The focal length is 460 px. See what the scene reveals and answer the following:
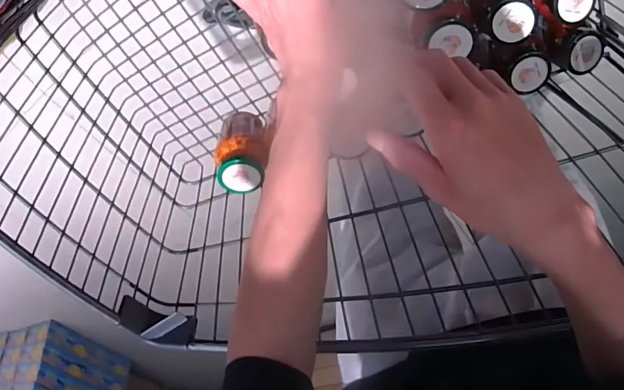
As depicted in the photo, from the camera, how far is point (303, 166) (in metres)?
0.369

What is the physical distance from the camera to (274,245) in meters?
0.351

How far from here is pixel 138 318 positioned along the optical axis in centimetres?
48.8

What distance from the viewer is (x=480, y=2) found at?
439 millimetres

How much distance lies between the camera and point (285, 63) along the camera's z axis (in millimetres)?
371

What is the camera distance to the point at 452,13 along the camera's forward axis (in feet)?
1.430

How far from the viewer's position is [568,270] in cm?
24.3

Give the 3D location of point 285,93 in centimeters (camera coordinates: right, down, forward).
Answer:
(-2.3, -8.4, 37.7)

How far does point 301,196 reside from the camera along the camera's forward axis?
0.363 meters

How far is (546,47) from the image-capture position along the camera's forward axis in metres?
0.473
